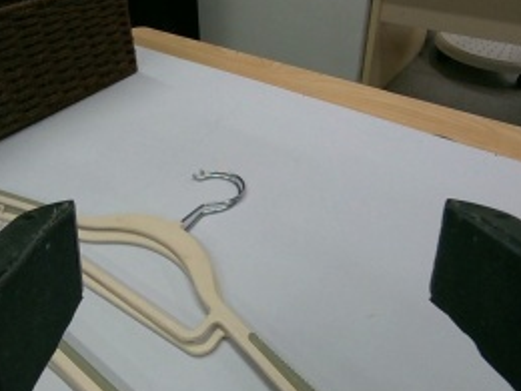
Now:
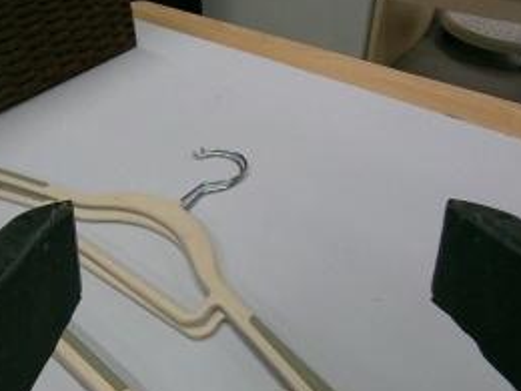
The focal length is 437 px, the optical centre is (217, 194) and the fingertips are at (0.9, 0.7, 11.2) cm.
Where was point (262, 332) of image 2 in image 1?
[260, 349]
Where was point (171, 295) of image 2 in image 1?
[172, 314]
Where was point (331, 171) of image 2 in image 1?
[326, 192]
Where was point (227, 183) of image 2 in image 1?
[226, 204]
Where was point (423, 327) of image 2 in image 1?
[419, 342]
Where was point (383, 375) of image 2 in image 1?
[380, 390]
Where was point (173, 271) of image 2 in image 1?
[174, 290]
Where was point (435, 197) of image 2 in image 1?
[428, 215]
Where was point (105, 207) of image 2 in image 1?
[107, 229]
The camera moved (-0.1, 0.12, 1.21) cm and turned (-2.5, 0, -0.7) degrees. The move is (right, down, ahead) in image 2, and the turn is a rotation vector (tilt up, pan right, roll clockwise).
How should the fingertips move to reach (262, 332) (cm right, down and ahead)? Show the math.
In image 1: (260, 349)
Lens distortion: small
With the camera's turn undone = (260, 349) rotated by (2.5, 0, 0.7) degrees = (258, 328)
Disparity in x = 258 - 262 = -4 px, too small to triangulate
Depth by eye ≈ 24.8 cm
Right of the camera = (x - centre x) · depth / focal length = (262 - 217) · 24.8 / 437 = 2.6 cm
Down from the camera = (y - centre y) · depth / focal length = (332 - 194) · 24.8 / 437 = 7.8 cm
From the fingertips = (right, down, depth) - fingertips = (2.6, 7.8, 24.8) - (0.9, 0.7, 11.2) = (1.7, 7.1, 13.6) cm
Between the fingers? no
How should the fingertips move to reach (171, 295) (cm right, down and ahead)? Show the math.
In image 1: (172, 314)
Lens distortion: small
With the camera's turn undone = (172, 314) rotated by (2.5, 0, 0.7) degrees = (171, 293)
Disparity in y = 293 - 295 = -2 px, too small to triangulate
Depth by eye ≈ 27.5 cm
Right of the camera = (x - centre x) · depth / focal length = (171 - 217) · 27.5 / 437 = -2.9 cm
Down from the camera = (y - centre y) · depth / focal length = (295 - 194) · 27.5 / 437 = 6.4 cm
From the fingertips = (right, down, depth) - fingertips = (-2.9, 6.4, 27.5) - (0.9, 0.7, 11.2) = (-3.8, 5.7, 16.3) cm
Between the fingers? no
